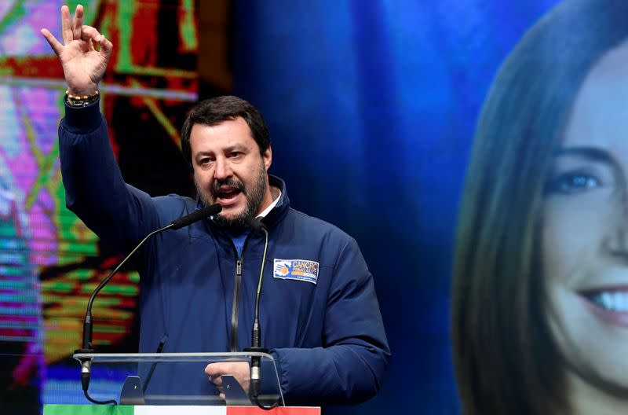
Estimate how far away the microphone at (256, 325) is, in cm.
715.5
